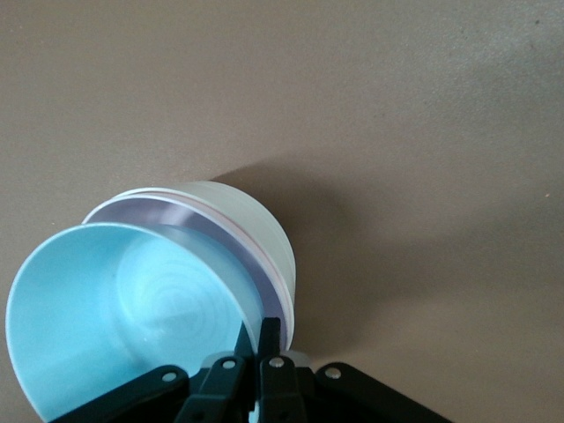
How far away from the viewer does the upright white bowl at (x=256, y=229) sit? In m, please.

Depth: 0.160 m.

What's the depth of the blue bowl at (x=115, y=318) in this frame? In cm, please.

The blue bowl at (x=115, y=318) sits about 17.6 cm away.

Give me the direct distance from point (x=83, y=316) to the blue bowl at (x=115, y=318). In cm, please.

Close to 1.6 cm.

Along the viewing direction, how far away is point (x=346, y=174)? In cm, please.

19.3 cm, roughly.

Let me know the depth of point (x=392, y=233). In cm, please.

Point (x=392, y=233) sits about 19.3 cm away.

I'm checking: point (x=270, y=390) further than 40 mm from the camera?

yep

